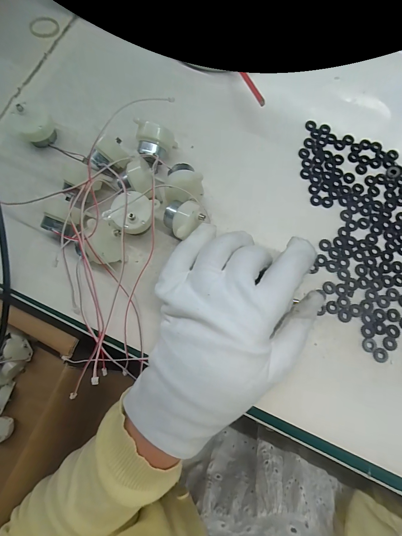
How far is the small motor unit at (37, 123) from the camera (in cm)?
24.1
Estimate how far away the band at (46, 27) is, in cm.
28.8
